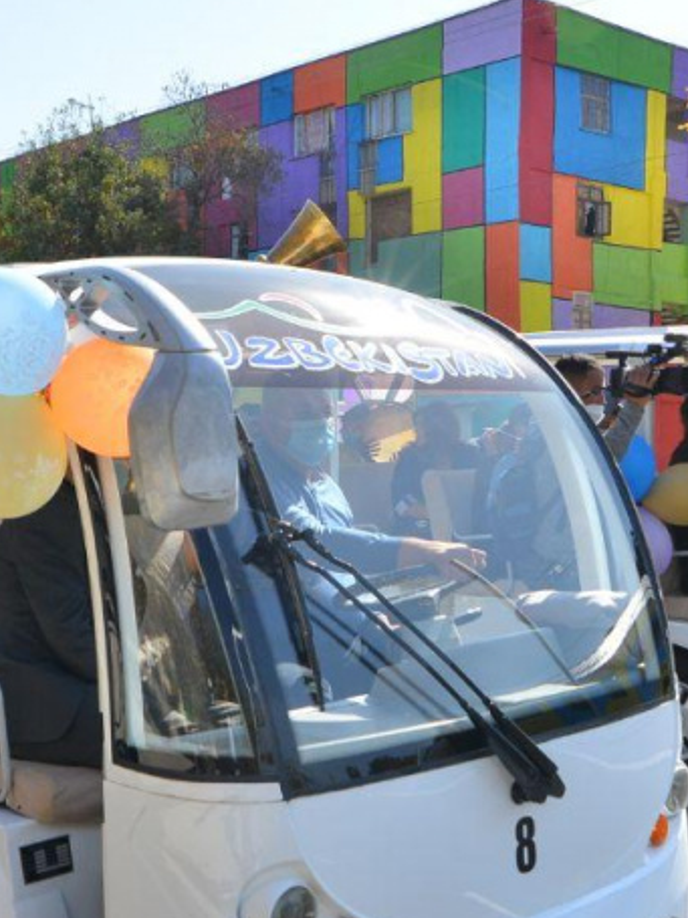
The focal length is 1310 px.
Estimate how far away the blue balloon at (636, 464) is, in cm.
694.9
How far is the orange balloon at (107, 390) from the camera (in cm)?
283.2
